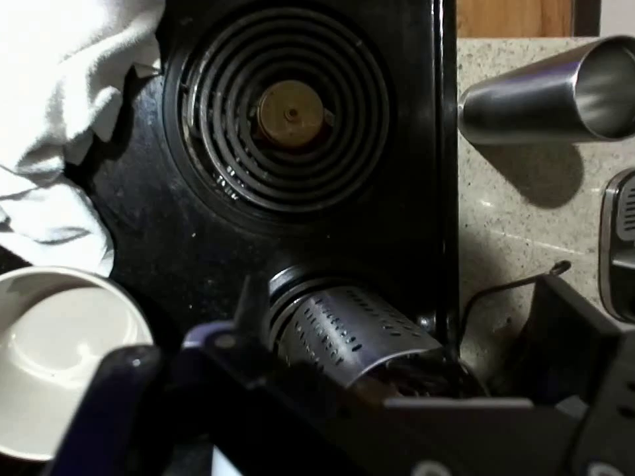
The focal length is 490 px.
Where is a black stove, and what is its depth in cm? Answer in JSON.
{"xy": [273, 167], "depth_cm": 46.0}
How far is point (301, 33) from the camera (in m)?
0.449
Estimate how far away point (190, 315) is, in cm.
47.4
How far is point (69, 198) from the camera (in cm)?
39.9
